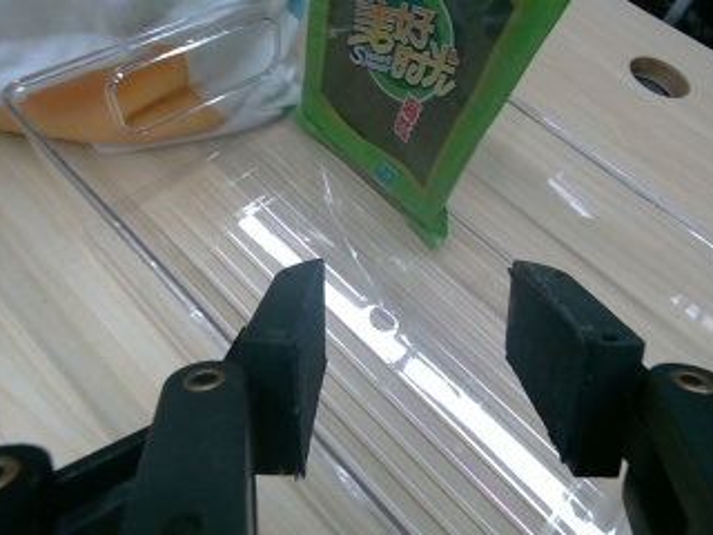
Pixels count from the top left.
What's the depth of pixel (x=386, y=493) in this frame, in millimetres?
186 millimetres
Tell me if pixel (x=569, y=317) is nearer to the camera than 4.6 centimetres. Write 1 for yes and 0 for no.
0
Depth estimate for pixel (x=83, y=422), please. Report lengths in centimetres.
18.7 centimetres
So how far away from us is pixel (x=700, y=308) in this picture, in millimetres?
254 millimetres
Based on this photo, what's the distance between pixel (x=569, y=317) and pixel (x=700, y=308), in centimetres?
23.5 centimetres
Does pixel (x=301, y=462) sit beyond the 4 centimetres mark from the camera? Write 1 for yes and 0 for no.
1
